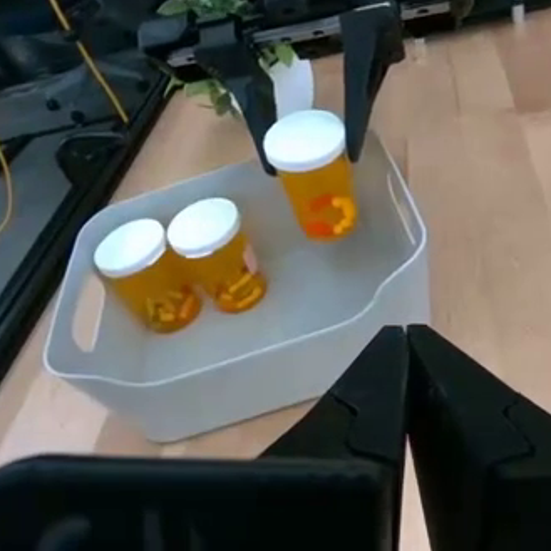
<question>I'm wondering whether the white cap near (305, 136) is less wide than 9.9 cm. True or false?</question>
<answer>true</answer>
<question>Distance from the white cap near (305, 136) to the basket near (193, 379)?</question>
<answer>roughly 14.2 cm</answer>
